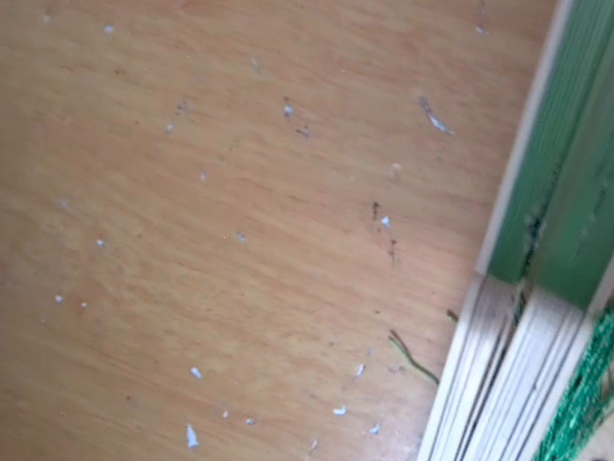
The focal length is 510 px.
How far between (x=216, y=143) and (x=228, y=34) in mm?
31

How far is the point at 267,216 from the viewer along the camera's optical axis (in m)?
0.167

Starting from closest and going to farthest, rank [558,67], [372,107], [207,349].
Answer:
1. [558,67]
2. [372,107]
3. [207,349]

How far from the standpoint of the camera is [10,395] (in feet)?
0.744

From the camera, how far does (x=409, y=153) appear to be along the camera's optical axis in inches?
5.59

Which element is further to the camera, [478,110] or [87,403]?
[87,403]

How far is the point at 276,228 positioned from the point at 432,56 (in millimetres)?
68

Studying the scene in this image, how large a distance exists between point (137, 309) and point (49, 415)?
5.5 centimetres

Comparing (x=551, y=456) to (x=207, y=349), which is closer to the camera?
(x=551, y=456)

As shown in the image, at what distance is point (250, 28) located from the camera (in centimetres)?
16.1

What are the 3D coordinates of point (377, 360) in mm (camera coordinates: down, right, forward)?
(36, 22, 155)

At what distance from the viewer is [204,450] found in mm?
190

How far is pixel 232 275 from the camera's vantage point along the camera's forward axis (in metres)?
0.176

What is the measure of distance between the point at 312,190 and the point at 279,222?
0.048 feet

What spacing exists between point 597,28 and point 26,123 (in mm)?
187

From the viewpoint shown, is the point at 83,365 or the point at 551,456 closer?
the point at 551,456

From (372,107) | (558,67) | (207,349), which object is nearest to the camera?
(558,67)

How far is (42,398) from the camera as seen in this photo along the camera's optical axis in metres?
0.220

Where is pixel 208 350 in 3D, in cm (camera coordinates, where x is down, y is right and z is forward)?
(3.6, -2.9, 18.4)

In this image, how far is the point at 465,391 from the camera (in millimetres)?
138

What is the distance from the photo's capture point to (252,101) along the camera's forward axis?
16.4 cm

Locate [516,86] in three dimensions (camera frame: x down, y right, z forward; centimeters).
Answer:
(-3.6, 5.5, 12.5)

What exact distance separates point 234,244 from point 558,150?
10.3cm
